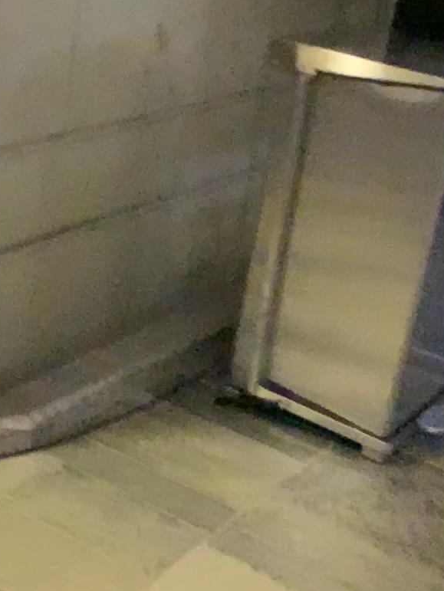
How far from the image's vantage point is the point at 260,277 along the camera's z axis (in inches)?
98.1

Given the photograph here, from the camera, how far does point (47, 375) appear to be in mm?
2476

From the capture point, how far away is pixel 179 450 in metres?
2.36

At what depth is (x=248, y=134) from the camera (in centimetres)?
315

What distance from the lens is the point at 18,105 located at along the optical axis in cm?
239

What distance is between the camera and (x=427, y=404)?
8.82 ft

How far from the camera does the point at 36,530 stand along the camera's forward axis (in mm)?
2020

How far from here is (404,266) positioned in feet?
7.63

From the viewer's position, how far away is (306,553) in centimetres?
209
